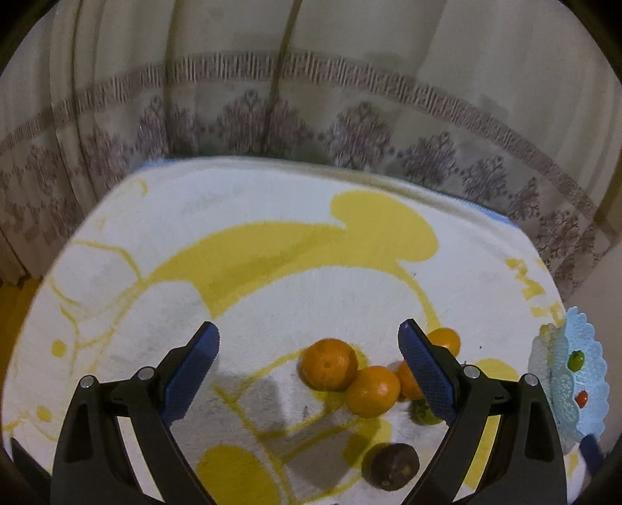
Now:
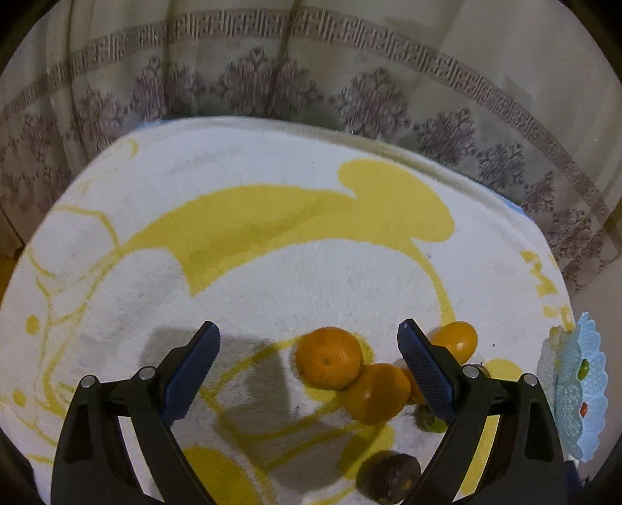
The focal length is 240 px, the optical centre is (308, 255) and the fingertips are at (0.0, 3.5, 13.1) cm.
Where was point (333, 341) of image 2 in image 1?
[331, 348]
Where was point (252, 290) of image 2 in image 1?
[262, 312]
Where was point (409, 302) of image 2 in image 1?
[398, 315]
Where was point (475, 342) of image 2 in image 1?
[458, 345]
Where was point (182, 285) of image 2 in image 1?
[203, 311]
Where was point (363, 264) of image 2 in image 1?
[355, 285]
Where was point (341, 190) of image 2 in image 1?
[334, 221]
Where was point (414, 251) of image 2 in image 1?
[401, 271]
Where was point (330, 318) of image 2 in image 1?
[329, 332]
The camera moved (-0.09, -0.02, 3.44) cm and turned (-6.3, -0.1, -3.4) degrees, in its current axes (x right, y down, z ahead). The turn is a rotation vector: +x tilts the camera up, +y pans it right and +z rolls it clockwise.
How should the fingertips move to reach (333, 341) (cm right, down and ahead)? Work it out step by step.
In image 1: (331, 348)
Lens distortion: too large to triangulate
Estimated depth ~ 12.4 cm
Right of the camera ~ 1.4 cm
Down from the camera ~ 4.7 cm
Offset = (right, down, depth) - fingertips = (1.4, 4.7, 12.4) - (0.0, 3.5, 13.1) = (1.4, 1.2, -0.7) cm
Between the fingers? yes
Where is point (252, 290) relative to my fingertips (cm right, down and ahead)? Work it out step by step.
In image 1: (262, 312)
Lens distortion: small
With the camera's turn undone = (262, 312) rotated by (6.3, 0.1, 3.4) degrees = (261, 282)
Disparity in x = 261 - 252 = 9 px, too small to triangulate
Estimated depth ~ 16.1 cm
Right of the camera ~ -3.9 cm
Down from the camera ~ 2.4 cm
Offset = (right, down, depth) - fingertips = (-3.9, 2.4, 16.1) - (0.0, 3.5, 13.1) = (-3.9, -1.1, 3.0) cm
Between the fingers? no
